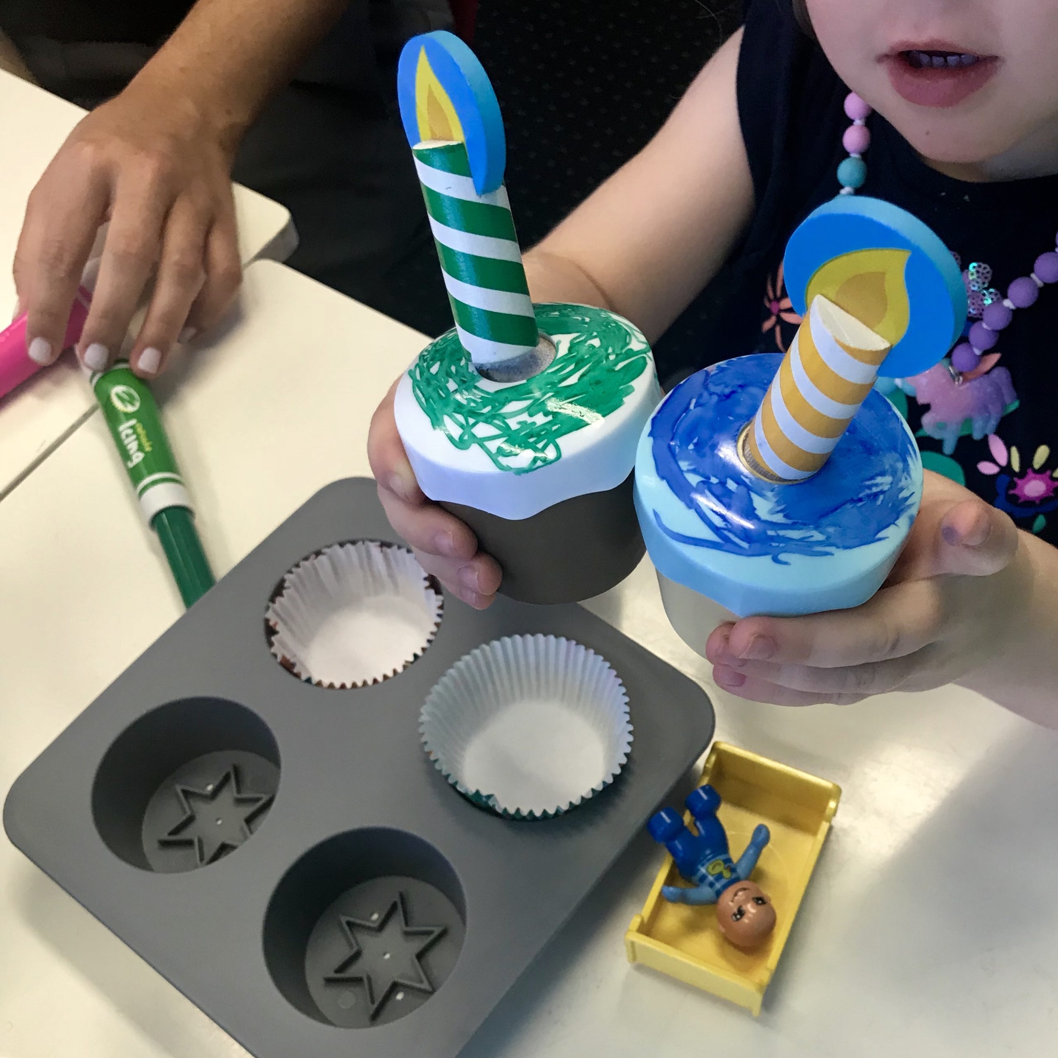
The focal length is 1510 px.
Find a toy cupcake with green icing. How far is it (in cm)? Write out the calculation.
Pixel: (513, 366)
Edges: (424, 36), (577, 599)
Span in the image = √((577 − 424)² + (599 − 36)²) = 583 px
True span ≈ 14.3 cm
Depth = focal length × true span / span in the image = 1510 × 14.3 / 583 = 37.0 cm
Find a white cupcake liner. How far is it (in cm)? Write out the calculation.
Pixel: (528, 726)
Edges: (420, 728), (630, 724)
Span in the image = √((630 − 420)² + (728 − 724)²) = 210 px
True span ≈ 6.5 cm
Depth = focal length × true span / span in the image = 1510 × 6.5 / 210 = 46.7 cm
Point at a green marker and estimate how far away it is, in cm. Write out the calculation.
Pixel: (155, 475)
Edges: (112, 367), (201, 596)
Span in the image = √((201 − 112)² + (596 − 367)²) = 246 px
True span ≈ 8.4 cm
Depth = focal length × true span / span in the image = 1510 × 8.4 / 246 = 51.6 cm
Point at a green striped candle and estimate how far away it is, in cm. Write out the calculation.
Pixel: (477, 258)
Edges: (439, 142), (509, 362)
Span in the image = √((509 − 439)² + (362 − 142)²) = 231 px
True span ≈ 5.6 cm
Depth = focal length × true span / span in the image = 1510 × 5.6 / 231 = 36.6 cm
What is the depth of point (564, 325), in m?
0.396
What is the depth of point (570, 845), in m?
0.428
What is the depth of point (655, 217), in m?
0.562
